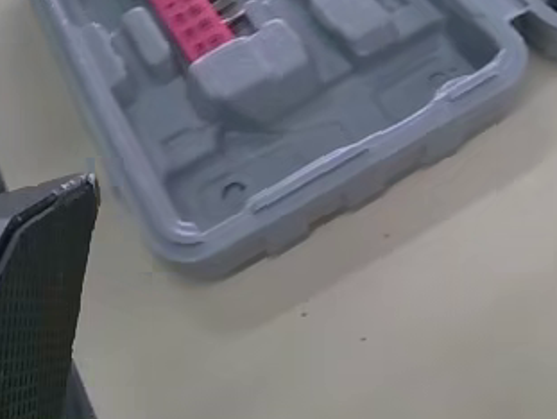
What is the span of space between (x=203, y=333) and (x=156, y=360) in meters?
0.014

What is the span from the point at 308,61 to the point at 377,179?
0.044 metres

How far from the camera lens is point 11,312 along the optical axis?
70 mm

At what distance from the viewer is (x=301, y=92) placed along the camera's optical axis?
211 millimetres

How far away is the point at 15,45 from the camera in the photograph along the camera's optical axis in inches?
9.99

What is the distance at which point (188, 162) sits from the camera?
206 millimetres

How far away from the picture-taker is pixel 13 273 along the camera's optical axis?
0.231 ft

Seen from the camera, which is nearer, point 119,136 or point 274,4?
point 119,136

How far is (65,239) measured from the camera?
0.284ft

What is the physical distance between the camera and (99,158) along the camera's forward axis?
22.3cm

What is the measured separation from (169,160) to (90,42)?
56mm

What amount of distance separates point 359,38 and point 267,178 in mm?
52

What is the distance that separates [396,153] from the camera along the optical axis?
18.6 centimetres

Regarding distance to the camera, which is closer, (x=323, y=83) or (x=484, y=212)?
(x=484, y=212)

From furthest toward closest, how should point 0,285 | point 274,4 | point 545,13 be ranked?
point 274,4 > point 545,13 > point 0,285

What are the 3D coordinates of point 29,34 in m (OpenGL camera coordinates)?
(-0.092, 0.065, -0.255)

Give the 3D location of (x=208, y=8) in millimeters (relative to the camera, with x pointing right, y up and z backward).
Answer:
(-23, 66, -224)

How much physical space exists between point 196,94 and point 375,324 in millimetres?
86

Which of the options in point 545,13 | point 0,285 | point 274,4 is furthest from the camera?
point 274,4

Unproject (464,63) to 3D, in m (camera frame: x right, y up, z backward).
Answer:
(0.056, 0.044, -0.209)

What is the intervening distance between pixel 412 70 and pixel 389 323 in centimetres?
7.6

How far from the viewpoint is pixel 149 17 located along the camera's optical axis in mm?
228

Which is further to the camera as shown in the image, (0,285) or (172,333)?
(172,333)
